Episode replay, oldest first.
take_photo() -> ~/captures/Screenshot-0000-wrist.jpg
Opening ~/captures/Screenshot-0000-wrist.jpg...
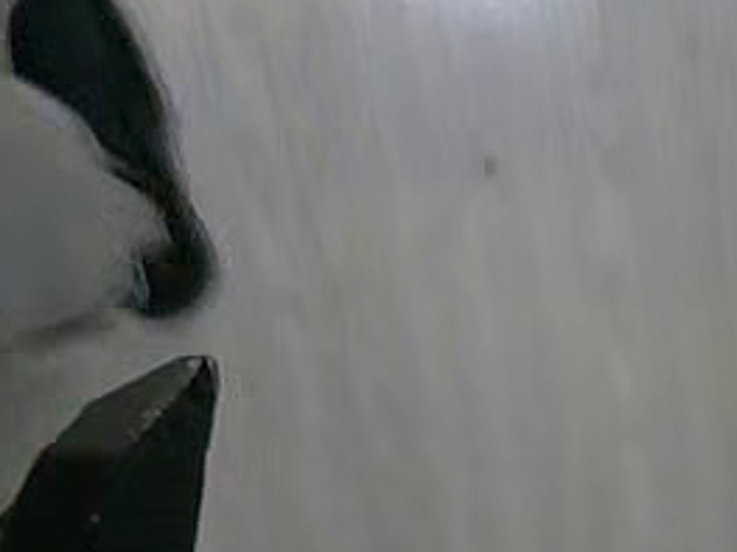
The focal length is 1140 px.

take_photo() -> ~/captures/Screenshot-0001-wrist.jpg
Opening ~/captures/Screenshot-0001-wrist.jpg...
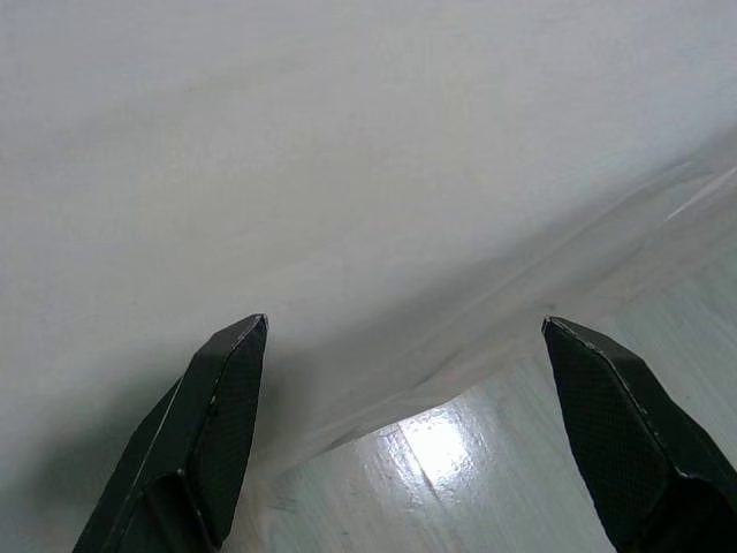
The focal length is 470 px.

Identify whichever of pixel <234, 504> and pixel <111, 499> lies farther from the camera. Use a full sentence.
Of pixel <234, 504> and pixel <111, 499>, the one farther from the camera is pixel <234, 504>.

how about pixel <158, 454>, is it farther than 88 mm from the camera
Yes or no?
no

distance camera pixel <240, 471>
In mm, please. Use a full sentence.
The estimated depth of pixel <240, 471> from the camera is 86 mm.

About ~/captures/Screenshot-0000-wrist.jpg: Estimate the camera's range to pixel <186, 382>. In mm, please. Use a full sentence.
The camera depth at pixel <186, 382> is 107 mm.

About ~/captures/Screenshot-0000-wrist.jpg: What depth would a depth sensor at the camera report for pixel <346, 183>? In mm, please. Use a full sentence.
Pixel <346, 183> has a depth from the camera of 630 mm.

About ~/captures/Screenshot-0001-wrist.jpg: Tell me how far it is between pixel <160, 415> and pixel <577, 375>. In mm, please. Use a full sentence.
A string stretched from pixel <160, 415> to pixel <577, 375> would measure 78 mm.

